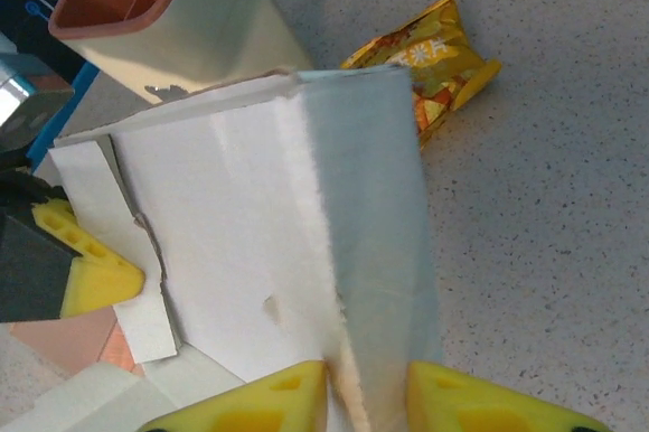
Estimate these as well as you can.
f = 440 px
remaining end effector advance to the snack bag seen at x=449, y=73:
34 centimetres.
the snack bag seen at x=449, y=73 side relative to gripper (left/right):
Right.
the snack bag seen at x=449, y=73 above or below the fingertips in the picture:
Above.
